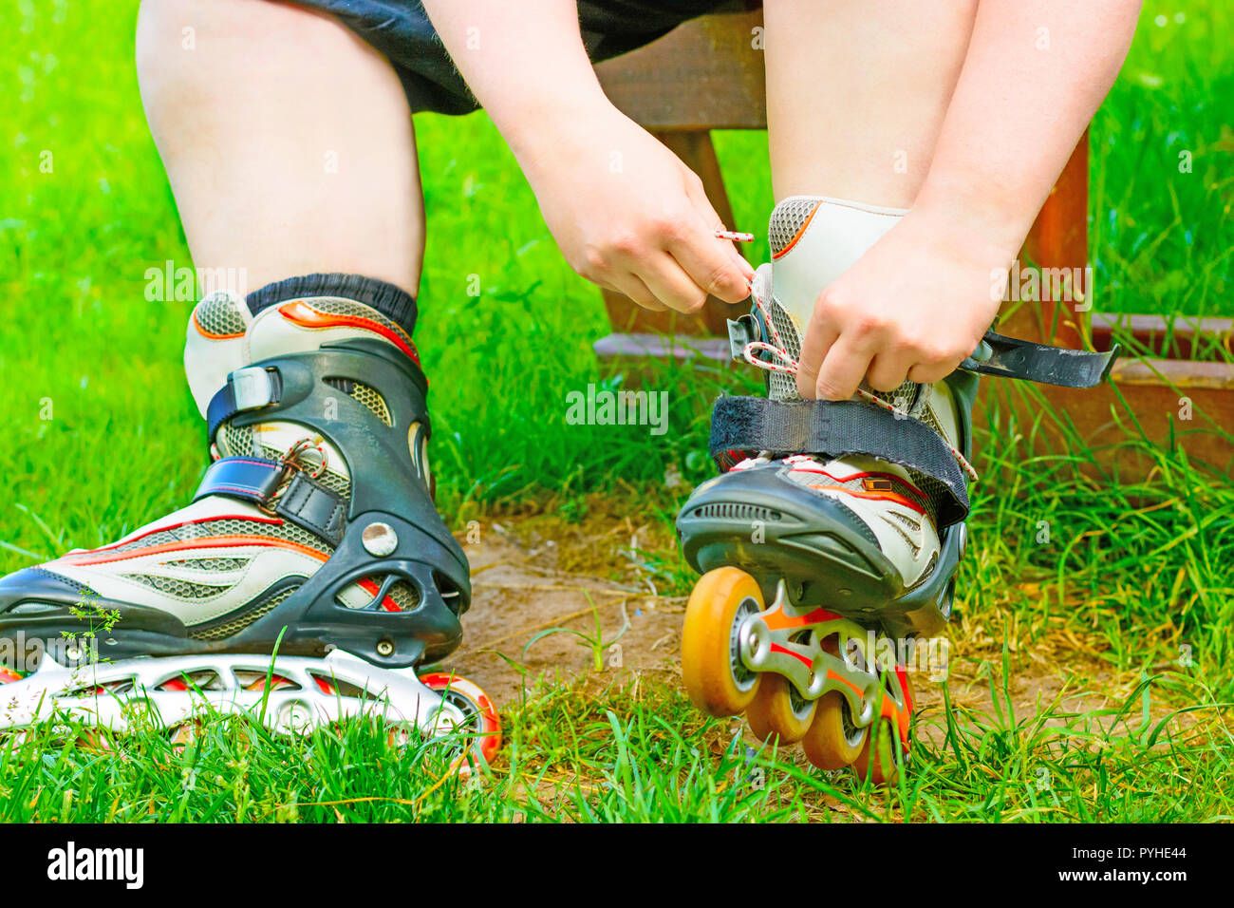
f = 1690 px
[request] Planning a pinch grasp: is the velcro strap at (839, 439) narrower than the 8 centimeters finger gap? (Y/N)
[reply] Y
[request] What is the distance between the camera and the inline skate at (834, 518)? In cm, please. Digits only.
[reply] 95.4
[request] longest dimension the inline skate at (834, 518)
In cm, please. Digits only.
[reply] 32.7
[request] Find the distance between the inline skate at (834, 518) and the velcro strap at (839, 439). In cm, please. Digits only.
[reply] 6.3
